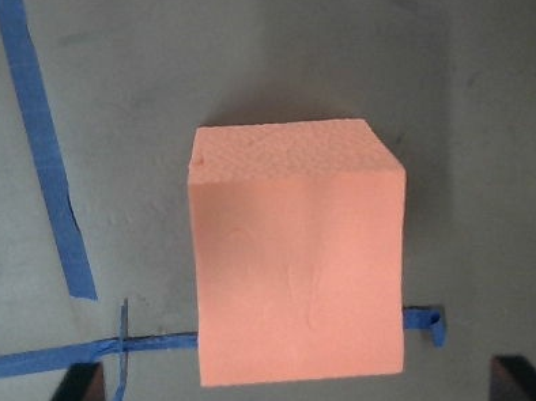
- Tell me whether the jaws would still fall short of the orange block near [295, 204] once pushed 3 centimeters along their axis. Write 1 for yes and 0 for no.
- 0
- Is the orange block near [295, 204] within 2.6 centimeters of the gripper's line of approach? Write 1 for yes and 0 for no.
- 0
